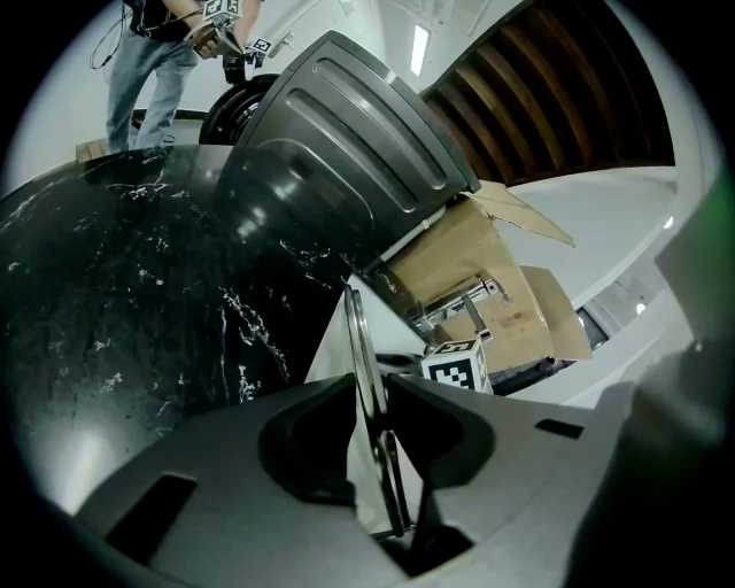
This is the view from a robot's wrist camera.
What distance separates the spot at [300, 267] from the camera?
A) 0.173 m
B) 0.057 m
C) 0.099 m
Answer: A
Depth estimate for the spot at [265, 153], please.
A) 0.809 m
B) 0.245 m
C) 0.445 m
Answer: B
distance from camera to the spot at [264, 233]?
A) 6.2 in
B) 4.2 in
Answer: A
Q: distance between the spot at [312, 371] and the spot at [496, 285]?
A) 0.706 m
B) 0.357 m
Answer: B
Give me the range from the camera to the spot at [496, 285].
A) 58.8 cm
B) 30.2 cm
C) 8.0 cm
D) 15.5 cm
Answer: B
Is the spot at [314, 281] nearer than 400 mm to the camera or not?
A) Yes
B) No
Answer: A
